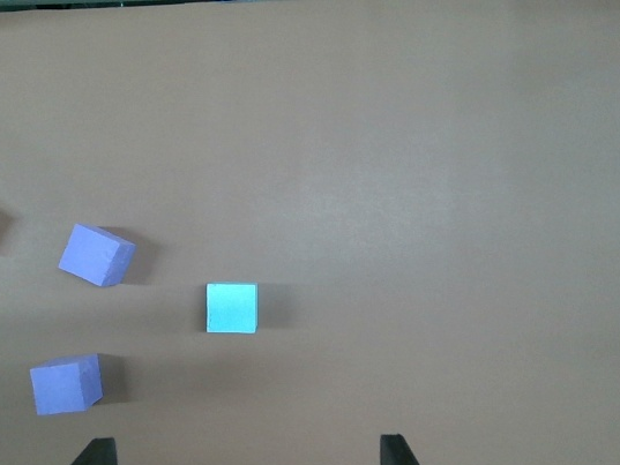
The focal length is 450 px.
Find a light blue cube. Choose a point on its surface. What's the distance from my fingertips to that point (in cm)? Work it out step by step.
Where the fingertips would meet: at (250, 441), depth ≈ 16.4 cm
Light blue cube: at (232, 300), depth ≈ 53.8 cm
Forward = object depth − fingertip depth = 53.8 − 16.4 = 37.4 cm
Right of the fingertips ≈ -4.6 cm
Down from the fingertips ≈ -3.4 cm
Straight-line distance = √(forward² + right² + down²) = √(37.4² + (-4.6)² + (-3.4)²) = 37.8 cm
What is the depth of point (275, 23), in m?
0.582
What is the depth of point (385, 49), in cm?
58.2
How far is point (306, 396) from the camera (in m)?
0.603
